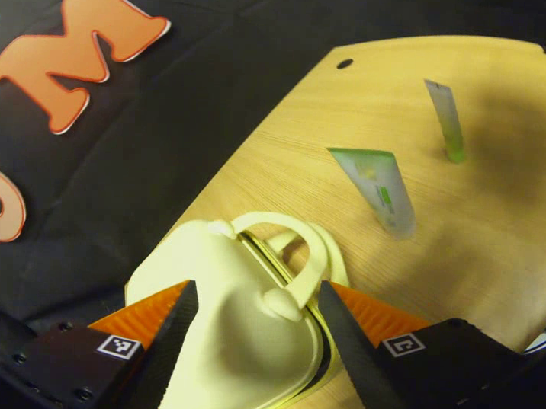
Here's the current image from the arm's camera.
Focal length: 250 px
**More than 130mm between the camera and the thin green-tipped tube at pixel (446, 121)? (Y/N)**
Y.

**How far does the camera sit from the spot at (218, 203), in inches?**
24.2in.

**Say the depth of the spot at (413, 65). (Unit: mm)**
429mm.

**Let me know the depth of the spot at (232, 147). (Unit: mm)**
660mm.

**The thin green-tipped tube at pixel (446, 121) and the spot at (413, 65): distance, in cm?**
35.5cm.

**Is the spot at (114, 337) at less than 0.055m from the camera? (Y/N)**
N.

